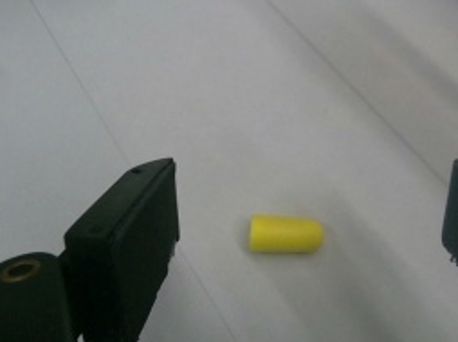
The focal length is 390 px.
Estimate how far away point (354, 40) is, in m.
0.176
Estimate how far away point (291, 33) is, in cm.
17.8
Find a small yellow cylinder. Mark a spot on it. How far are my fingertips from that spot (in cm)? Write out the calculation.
Where the fingertips would meet: pixel (306, 188), depth ≈ 11.2 cm
Small yellow cylinder: pixel (285, 234), depth ≈ 12.9 cm
Ahead = object depth − fingertip depth = 12.9 − 11.2 = 1.7 cm
Right of the fingertips ≈ -0.5 cm
Down from the fingertips ≈ 1.6 cm
Total distance = √(ahead² + right² + down²) = √(1.7² + (-0.5)² + 1.6²) = 2.4 cm
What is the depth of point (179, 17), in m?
0.185
